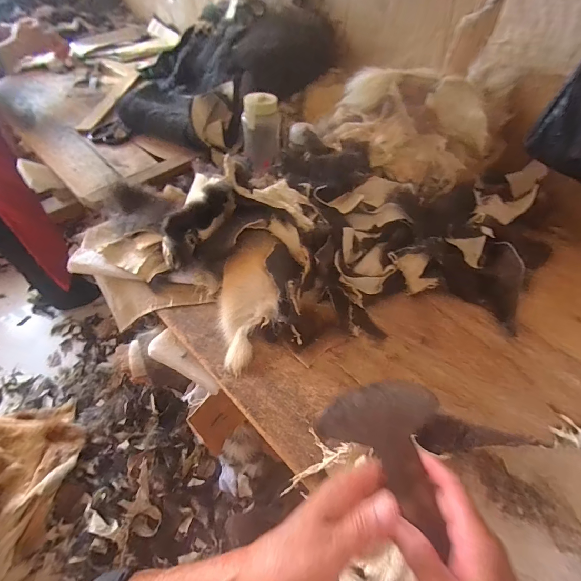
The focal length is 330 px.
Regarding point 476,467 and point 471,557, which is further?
point 476,467

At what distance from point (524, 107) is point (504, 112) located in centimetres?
3.4

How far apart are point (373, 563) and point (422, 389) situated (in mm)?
196

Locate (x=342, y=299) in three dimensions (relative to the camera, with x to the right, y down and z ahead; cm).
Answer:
(8.6, 1.4, 54.5)

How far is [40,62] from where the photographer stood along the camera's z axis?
115.0 centimetres

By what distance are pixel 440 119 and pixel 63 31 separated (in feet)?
5.04

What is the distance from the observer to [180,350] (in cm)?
51.2

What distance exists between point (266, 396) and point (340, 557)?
254mm

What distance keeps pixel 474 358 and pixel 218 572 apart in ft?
1.45

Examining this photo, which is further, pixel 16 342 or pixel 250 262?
pixel 16 342

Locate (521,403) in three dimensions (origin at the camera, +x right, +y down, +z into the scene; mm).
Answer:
(334, 163, 474)

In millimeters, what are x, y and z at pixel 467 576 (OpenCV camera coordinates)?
(108, 176, 201)

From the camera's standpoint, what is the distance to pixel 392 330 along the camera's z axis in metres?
0.54

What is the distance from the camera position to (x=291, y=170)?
63.4 cm

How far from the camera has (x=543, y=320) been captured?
57.4 centimetres

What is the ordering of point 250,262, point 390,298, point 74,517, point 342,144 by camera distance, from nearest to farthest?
point 250,262 → point 390,298 → point 342,144 → point 74,517

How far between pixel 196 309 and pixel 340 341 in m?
0.24

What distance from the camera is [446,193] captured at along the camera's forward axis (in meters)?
0.66

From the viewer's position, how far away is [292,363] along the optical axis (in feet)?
1.60

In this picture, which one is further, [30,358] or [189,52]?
[30,358]

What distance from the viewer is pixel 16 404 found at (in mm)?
1391

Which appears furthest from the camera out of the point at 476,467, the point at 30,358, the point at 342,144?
the point at 30,358

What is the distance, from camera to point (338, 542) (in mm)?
210
